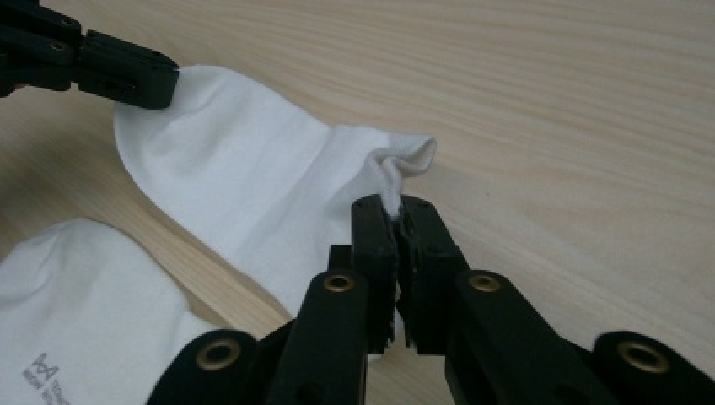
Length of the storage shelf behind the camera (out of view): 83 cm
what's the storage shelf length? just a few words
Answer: 83 cm
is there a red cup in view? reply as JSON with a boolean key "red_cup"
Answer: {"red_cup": false}
the depth at pixel <606, 220>? A rough figure will do.
Answer: 147mm
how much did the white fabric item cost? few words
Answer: Can't tell from the photo.
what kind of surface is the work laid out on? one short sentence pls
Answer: It's a light surface with a wood-grain pattern.
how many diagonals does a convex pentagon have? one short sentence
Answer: A convex pentagon has five diagonals.
